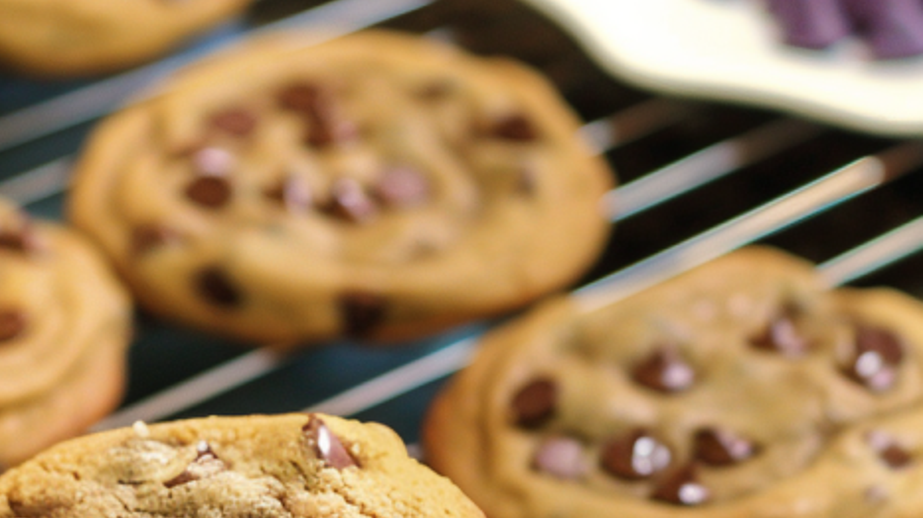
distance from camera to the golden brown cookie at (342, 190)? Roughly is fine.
It's 17 inches away.
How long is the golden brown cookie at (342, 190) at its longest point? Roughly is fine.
About 4 inches, I think.
